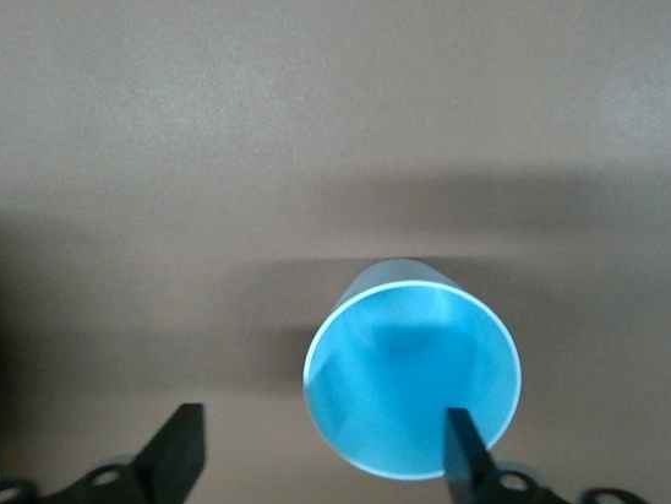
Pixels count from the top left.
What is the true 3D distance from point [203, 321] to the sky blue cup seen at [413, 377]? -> The distance is about 11.4 cm.
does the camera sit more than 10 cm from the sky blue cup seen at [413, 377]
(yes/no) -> Yes
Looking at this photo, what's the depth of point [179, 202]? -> Maybe 24.4 cm.
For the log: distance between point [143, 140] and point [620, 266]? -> That's roughly 24.8 cm.
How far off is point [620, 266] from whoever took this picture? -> I'd say 23.5 cm.
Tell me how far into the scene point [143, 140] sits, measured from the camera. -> 23.9 cm.
